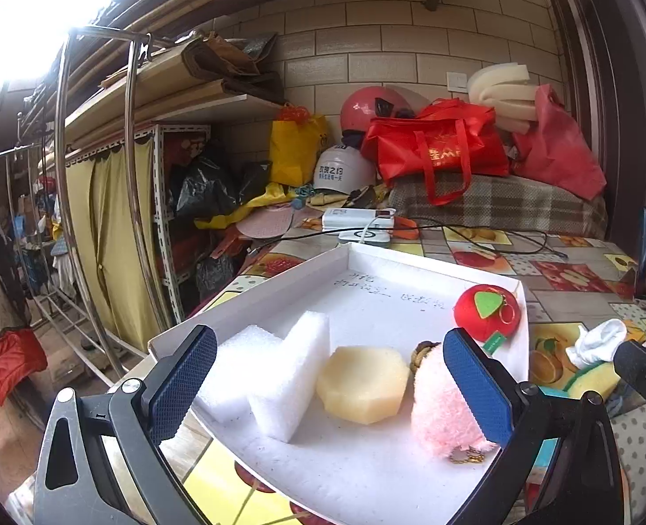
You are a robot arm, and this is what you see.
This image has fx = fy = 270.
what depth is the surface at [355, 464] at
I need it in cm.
13.3
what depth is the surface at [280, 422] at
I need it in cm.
14.0
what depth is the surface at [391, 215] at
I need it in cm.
53.2
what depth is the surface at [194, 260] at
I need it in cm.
100.3
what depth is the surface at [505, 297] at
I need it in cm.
21.3
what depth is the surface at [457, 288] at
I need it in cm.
30.8
